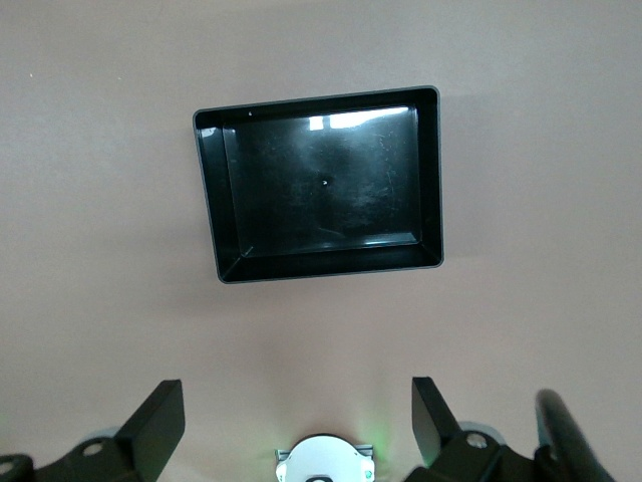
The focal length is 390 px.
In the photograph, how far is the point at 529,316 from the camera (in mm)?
658

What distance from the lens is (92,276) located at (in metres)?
0.68

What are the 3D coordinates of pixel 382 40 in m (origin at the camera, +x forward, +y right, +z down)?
(0.565, 0.087, -0.295)

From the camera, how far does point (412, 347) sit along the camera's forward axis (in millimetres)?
683

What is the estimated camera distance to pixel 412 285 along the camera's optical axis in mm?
655

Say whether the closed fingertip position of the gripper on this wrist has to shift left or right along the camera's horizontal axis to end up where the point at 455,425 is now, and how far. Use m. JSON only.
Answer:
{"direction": "right", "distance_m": 0.050}

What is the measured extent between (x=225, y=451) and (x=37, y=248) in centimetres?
51.0

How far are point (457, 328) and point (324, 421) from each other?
30.3 cm

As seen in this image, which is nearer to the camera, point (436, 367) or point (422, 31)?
point (422, 31)

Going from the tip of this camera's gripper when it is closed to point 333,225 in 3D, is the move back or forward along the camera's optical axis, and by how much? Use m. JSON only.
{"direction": "forward", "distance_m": 0.474}

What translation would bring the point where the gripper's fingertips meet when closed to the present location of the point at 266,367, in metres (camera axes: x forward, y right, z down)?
(0.543, -0.093, 0.167)

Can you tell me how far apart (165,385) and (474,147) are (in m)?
0.57

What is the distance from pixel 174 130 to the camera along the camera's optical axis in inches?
24.03

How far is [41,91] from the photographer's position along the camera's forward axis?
0.60 metres

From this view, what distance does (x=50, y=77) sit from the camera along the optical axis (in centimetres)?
59.7

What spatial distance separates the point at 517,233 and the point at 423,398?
22.49 inches

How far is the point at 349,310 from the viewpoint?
26.46 inches

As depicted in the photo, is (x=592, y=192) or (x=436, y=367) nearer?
(x=592, y=192)

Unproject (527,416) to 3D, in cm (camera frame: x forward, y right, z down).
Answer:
(70.7, 37.4, 31.9)

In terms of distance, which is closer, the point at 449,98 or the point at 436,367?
the point at 449,98

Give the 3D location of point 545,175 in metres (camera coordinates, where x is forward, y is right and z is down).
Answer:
(0.600, 0.345, -0.105)

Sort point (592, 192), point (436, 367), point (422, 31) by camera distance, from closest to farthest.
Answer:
point (422, 31)
point (592, 192)
point (436, 367)

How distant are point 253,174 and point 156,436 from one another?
0.53 m

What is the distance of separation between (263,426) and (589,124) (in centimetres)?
75.6

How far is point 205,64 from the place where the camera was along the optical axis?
0.58 metres

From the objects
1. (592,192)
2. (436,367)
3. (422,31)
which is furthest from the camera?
(436,367)

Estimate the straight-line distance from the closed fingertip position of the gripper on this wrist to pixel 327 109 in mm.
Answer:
494
